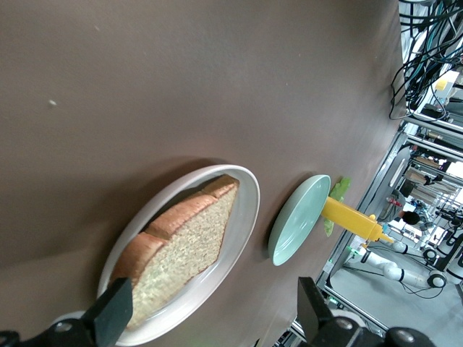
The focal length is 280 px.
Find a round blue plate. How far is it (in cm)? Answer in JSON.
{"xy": [285, 246], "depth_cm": 58.7}
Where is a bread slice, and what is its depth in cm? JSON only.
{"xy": [181, 243], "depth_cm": 22.7}
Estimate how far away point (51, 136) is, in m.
0.150
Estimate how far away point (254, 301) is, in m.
0.647
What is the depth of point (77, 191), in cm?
17.6
